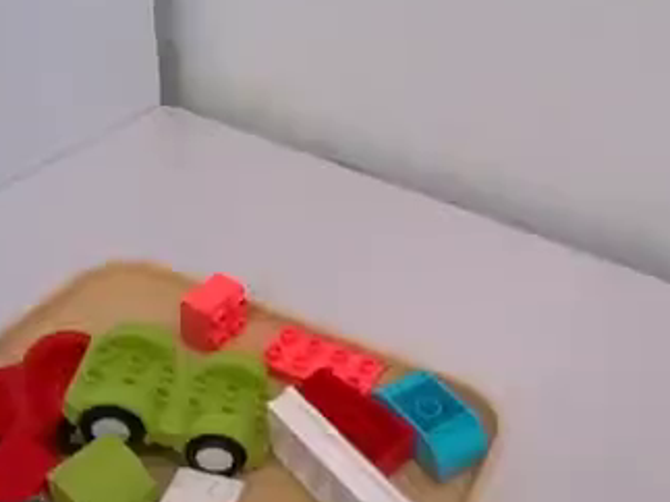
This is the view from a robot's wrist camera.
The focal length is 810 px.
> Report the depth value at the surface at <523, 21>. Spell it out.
twenty-two inches
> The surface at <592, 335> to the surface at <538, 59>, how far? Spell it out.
eight inches
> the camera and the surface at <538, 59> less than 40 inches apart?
yep
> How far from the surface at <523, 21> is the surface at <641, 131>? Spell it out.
four inches
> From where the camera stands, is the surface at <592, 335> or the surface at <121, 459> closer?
the surface at <121, 459>
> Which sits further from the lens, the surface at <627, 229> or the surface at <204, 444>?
the surface at <627, 229>
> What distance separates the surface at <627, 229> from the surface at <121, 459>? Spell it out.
fifteen inches
